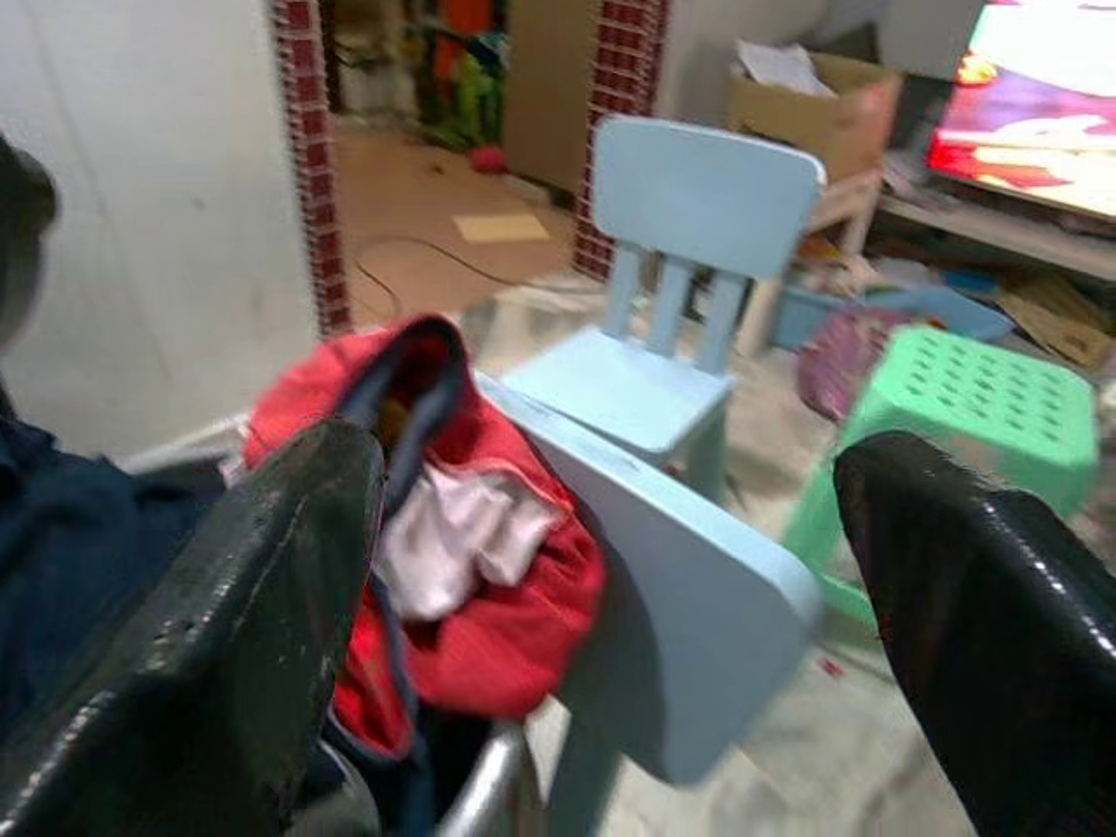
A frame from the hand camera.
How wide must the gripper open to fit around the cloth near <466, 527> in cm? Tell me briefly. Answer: roughly 6.9 cm
